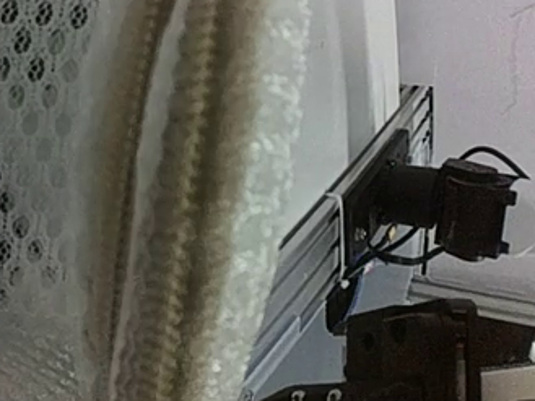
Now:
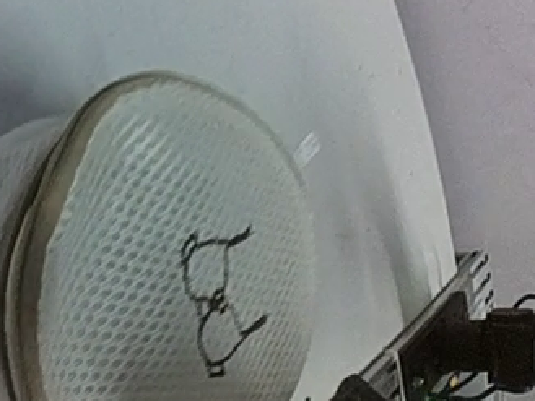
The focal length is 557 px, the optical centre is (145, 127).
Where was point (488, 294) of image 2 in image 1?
[425, 135]
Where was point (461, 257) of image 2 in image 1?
[403, 89]
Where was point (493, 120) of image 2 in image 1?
out of view
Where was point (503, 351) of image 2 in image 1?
[462, 212]
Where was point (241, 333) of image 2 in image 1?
moved
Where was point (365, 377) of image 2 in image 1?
[309, 227]
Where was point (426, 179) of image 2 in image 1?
out of view
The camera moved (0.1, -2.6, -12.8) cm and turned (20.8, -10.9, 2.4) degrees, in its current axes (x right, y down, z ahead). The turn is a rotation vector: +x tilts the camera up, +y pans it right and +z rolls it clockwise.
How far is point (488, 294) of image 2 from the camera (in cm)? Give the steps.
Same point in image 1: (425, 135)
Lens distortion: too large to triangulate
Depth by eye ~ 67.5 cm
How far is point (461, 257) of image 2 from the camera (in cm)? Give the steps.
Same point in image 1: (403, 89)
Lens distortion: too large to triangulate
Depth by eye ~ 69.0 cm
